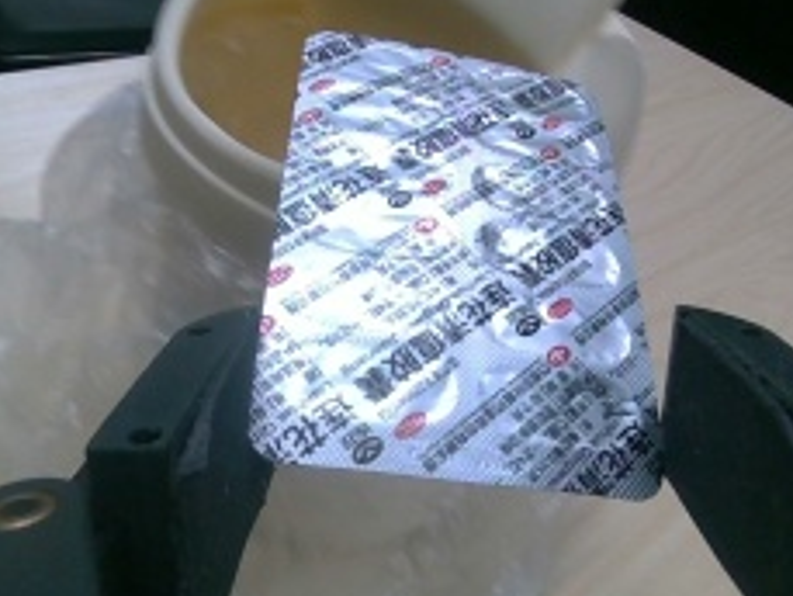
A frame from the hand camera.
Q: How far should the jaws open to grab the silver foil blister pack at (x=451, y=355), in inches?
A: 1.9 in
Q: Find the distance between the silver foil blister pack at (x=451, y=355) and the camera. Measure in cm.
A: 9.4 cm
